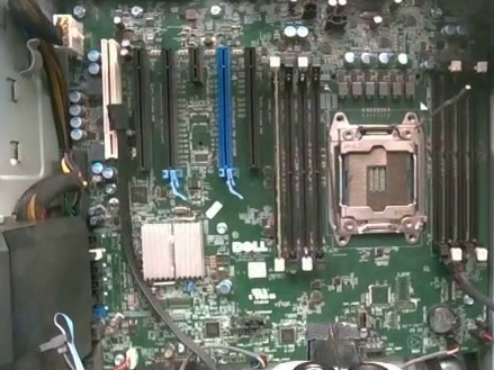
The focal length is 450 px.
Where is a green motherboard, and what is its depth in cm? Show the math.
Position in the image: (250, 92)
Edges: (91, 186), (487, 164)
Apparent size = √((487 - 91)² + (186 - 164)²) = 397 px
Real size ≈ 30.4 cm
Distance from the camera = focal length × real size / apparent size = 450 × 30.4 / 397 = 34.5 cm
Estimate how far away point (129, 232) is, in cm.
33.0
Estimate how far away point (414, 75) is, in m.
0.342
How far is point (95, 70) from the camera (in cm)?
31.8
